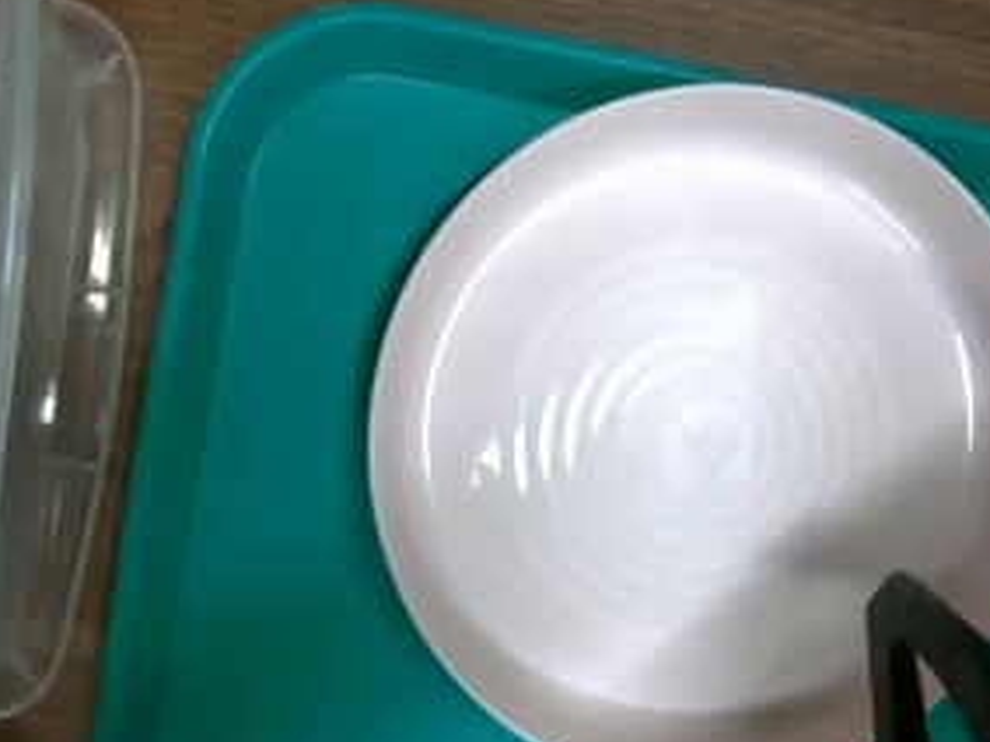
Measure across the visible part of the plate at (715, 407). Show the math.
Real size ≈ 18.7 cm
Opposite edges: (460, 681), (958, 184)
Size in pixels = √((958 − 460)² + (681 − 184)²) = 704 px
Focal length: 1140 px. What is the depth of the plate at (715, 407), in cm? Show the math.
Depth = focal length × real size / size in pixels = 1140 × 18.7 / 704 = 30.3 cm
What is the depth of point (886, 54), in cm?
31.8
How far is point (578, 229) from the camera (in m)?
0.306
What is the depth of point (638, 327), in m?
0.312
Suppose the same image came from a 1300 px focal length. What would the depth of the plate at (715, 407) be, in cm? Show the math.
Depth = focal length × real size / size in pixels = 1300 × 18.7 / 704 = 34.5 cm
